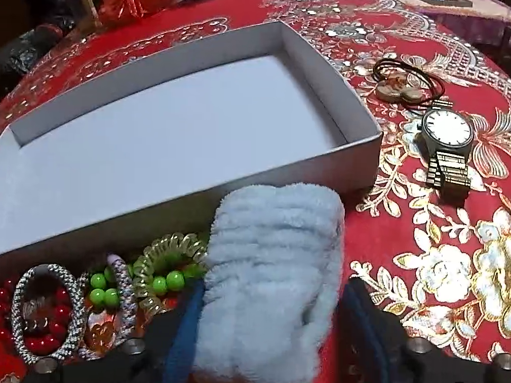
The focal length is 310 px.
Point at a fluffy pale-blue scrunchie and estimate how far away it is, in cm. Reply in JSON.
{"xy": [271, 287], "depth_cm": 9.7}
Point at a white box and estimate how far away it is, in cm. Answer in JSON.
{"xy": [159, 145], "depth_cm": 21.9}
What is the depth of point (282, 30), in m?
0.273
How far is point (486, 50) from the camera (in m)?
1.296
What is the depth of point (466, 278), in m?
0.121
